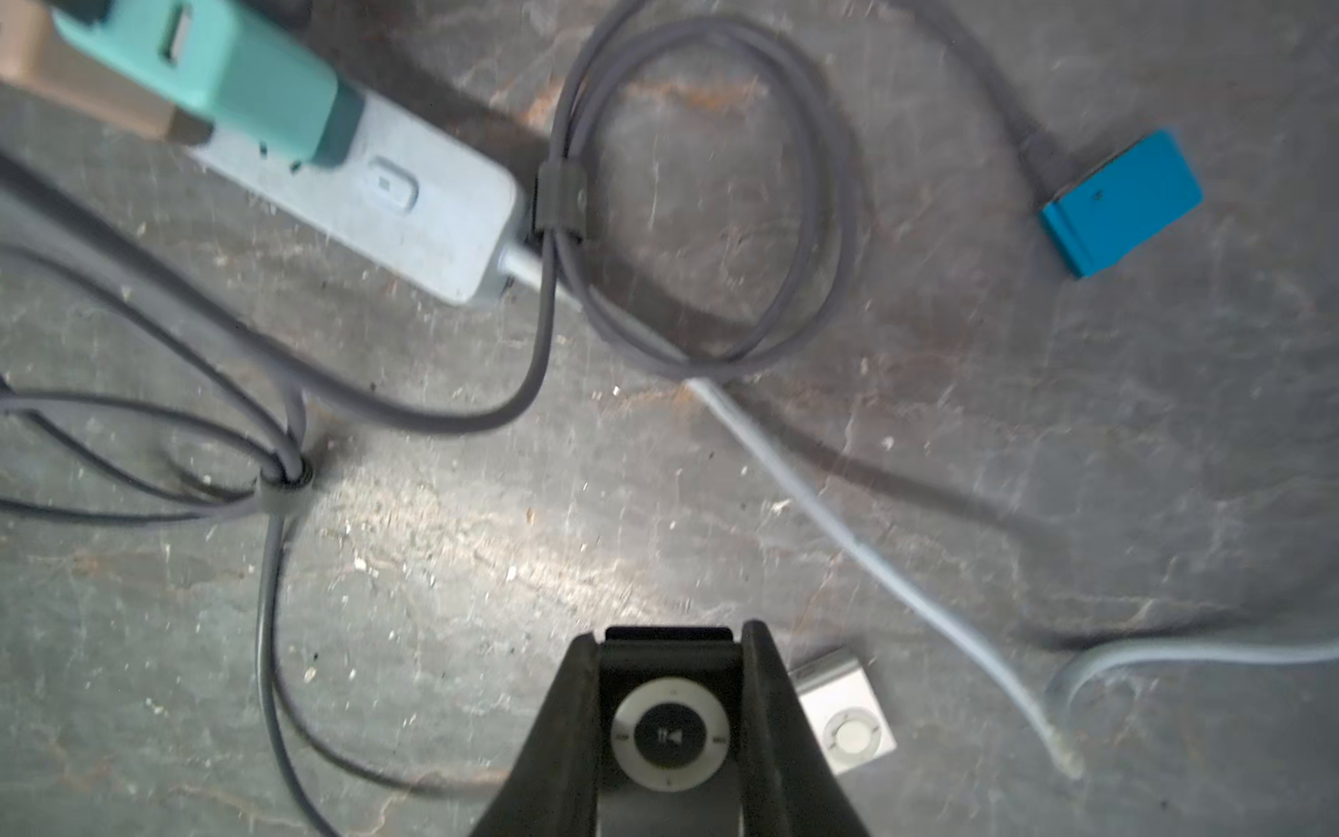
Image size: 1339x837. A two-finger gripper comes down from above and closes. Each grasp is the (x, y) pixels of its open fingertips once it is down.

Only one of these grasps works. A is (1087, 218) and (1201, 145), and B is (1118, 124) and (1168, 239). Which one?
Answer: B

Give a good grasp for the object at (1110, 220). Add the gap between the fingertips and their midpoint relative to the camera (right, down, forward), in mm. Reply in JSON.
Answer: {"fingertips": [[1071, 96], [1115, 301]], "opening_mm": 69, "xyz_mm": [154, -68, 166]}

